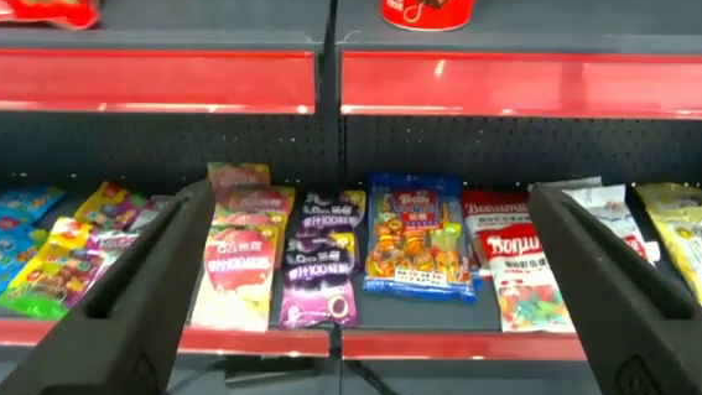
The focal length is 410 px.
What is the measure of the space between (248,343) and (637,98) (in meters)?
0.517

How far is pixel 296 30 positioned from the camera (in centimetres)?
28.1

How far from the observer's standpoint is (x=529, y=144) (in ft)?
2.257

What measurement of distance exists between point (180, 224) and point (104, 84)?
232 mm

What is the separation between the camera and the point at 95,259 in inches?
24.49

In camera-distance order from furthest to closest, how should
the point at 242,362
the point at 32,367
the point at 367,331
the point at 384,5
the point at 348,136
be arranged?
the point at 242,362, the point at 348,136, the point at 367,331, the point at 384,5, the point at 32,367

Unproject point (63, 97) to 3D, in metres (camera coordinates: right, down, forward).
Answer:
(-0.202, -0.070, 0.282)

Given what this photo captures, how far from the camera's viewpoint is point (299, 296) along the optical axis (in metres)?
0.575

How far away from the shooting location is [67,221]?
658mm

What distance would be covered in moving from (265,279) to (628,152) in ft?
2.103

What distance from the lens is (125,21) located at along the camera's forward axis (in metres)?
0.299

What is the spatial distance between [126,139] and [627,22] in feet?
2.277

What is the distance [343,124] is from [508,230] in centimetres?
30.8

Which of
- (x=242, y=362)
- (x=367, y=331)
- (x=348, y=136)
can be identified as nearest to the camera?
(x=367, y=331)

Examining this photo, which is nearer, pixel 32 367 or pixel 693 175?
pixel 32 367

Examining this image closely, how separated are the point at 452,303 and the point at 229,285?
32.2 centimetres

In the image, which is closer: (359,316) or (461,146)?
(359,316)

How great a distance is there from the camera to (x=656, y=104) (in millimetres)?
277

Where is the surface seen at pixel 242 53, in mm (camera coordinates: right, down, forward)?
(-72, -94, 268)

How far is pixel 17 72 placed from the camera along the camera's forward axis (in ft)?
0.914

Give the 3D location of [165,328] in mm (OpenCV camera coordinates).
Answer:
(-42, 29, 89)

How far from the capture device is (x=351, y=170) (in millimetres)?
721

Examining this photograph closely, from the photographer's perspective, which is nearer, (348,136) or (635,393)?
(635,393)
